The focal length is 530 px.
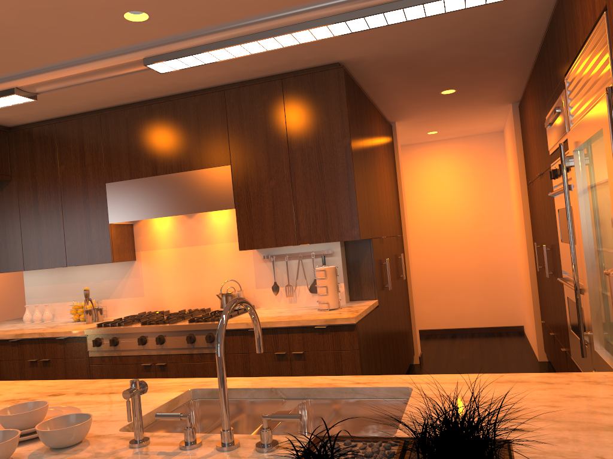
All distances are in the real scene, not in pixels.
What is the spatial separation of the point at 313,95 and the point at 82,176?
6.49 ft

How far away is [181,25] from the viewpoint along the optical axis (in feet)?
9.23

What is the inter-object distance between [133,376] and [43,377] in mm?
779

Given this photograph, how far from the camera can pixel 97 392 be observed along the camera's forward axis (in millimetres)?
1905

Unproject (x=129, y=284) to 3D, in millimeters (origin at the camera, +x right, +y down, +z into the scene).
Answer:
(-1484, 458, 4439)

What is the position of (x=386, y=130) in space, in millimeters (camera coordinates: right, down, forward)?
(787, -975, 5227)

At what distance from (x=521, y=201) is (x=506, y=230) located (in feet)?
5.04

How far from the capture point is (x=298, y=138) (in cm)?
366

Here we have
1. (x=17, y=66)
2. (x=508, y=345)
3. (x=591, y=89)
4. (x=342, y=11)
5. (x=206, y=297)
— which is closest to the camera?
(x=342, y=11)

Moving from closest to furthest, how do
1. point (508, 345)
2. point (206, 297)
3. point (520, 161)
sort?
1. point (206, 297)
2. point (520, 161)
3. point (508, 345)

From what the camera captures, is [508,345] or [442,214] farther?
[442,214]

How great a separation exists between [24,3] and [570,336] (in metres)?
3.62

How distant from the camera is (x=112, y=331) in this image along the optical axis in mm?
3681

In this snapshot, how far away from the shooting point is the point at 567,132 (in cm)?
287

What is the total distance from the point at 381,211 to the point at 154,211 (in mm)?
1829

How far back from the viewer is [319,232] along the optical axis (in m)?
3.62

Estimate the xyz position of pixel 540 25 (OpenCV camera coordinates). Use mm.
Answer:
(1452, -1266, 3297)

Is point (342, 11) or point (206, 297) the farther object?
point (206, 297)

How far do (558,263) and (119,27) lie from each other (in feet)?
10.5

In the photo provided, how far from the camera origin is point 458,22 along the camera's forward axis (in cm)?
312

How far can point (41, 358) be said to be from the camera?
3909mm

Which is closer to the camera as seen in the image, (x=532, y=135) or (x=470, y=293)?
(x=532, y=135)

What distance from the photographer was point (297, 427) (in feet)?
5.38
